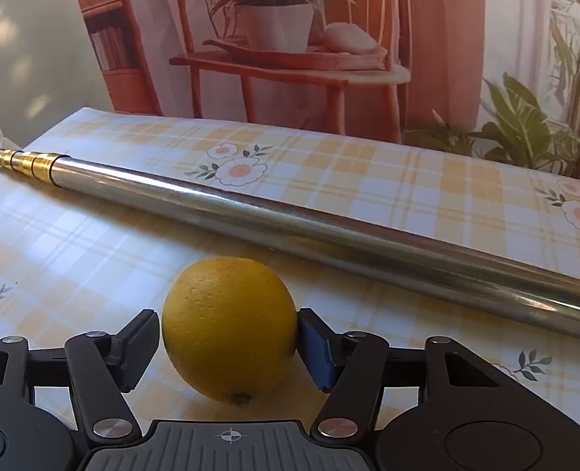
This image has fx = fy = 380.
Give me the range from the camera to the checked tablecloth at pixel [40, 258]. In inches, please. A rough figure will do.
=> The checked tablecloth at pixel [40, 258] sits about 9 inches away.
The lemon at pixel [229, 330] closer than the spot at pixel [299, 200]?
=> yes
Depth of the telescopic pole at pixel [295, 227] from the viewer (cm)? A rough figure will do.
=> Somewhere near 20 centimetres.
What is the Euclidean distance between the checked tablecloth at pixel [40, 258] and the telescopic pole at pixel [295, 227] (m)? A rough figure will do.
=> Just about 0.19 metres.
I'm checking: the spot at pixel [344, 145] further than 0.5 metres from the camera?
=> no
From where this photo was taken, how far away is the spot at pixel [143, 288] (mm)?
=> 212 millimetres, roughly.
